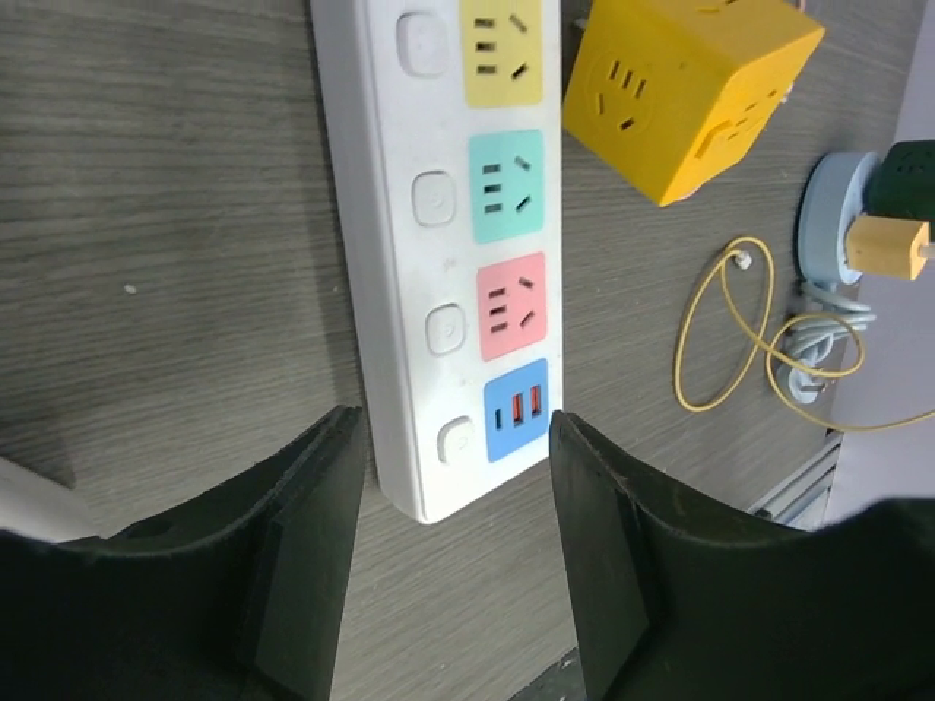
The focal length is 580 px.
Imagine looking back at the camera from the far side of the scene. Would the yellow plug located at (x=680, y=81) be on your right or left compared to the socket located at (x=507, y=159)?
Answer:
left
Would a person facing the camera need to reach to their left to get the yellow plug located at (x=680, y=81)?
Answer:
yes
